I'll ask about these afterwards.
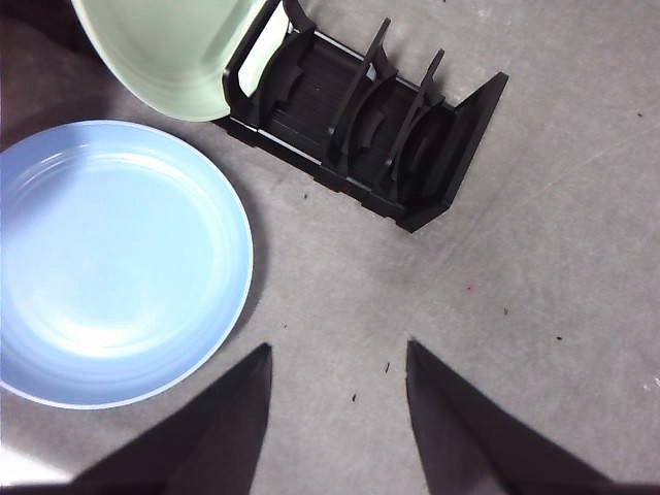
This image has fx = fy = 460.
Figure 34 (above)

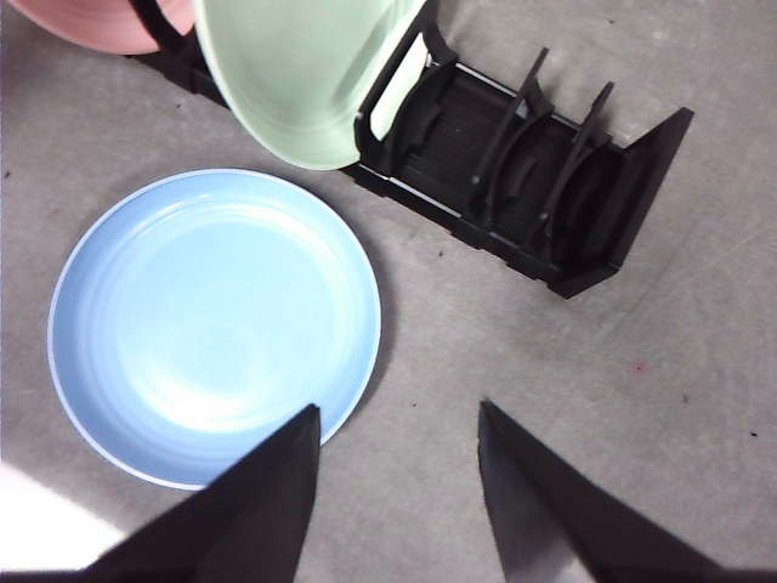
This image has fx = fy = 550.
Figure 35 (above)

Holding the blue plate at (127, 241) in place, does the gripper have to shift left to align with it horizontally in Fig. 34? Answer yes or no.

yes

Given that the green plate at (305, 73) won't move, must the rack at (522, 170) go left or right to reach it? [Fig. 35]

left

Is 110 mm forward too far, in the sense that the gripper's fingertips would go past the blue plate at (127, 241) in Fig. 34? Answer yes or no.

no

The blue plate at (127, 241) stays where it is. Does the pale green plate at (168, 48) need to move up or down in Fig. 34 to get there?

down

